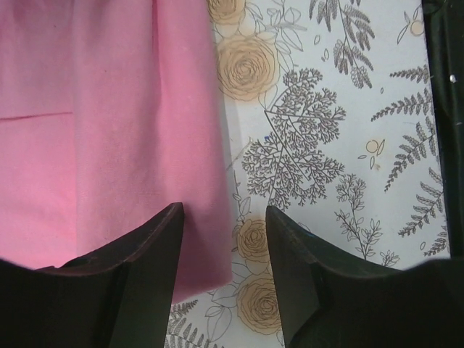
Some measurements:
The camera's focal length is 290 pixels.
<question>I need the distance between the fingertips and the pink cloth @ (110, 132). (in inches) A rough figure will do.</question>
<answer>Roughly 3 in</answer>
